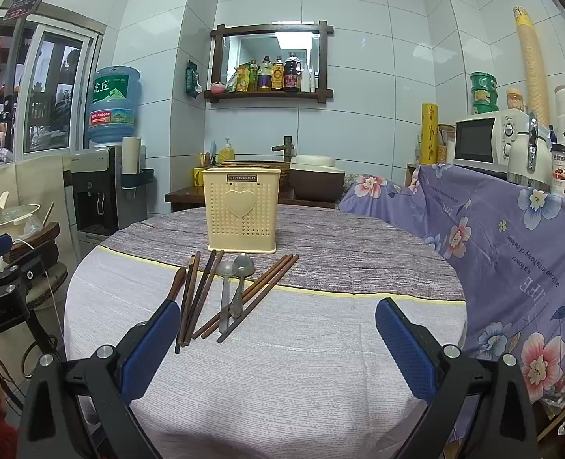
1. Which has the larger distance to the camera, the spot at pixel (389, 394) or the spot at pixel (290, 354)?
the spot at pixel (290, 354)
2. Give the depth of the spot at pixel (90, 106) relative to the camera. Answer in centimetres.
78.0 centimetres
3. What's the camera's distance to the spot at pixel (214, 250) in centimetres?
44.5 centimetres
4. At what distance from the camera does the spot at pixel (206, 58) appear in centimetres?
120.6 centimetres
